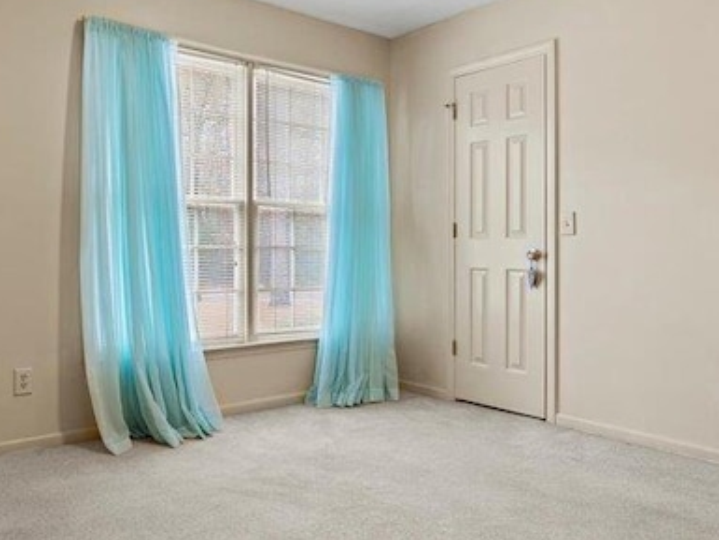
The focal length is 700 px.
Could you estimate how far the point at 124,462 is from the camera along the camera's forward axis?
10.4 ft

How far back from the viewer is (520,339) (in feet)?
14.2

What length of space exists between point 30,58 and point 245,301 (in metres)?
1.85

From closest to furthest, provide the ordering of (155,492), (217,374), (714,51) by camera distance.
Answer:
(155,492), (714,51), (217,374)

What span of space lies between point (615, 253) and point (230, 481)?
7.57 feet

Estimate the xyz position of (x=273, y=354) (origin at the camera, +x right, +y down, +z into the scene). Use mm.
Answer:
(-551, 527, 4391)

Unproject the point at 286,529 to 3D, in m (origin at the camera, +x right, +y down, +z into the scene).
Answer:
(-0.27, 0.92, 2.51)

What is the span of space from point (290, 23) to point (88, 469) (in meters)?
2.95

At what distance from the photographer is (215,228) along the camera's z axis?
4.13 m

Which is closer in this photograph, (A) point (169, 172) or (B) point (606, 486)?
(B) point (606, 486)

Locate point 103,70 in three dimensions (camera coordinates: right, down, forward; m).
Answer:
(-1.32, -1.03, 3.44)

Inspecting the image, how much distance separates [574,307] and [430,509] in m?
1.73

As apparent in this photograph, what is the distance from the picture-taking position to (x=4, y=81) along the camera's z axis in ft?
10.4

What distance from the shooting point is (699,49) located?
3.50m

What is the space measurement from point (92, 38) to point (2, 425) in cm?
198

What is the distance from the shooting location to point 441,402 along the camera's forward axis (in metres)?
4.69

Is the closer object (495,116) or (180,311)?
(180,311)

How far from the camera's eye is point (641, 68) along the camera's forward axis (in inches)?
146

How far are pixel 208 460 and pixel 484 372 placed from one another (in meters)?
1.98

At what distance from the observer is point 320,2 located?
14.1ft

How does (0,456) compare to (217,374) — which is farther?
(217,374)

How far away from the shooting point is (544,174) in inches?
164

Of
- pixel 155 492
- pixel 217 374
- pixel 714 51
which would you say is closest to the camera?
pixel 155 492
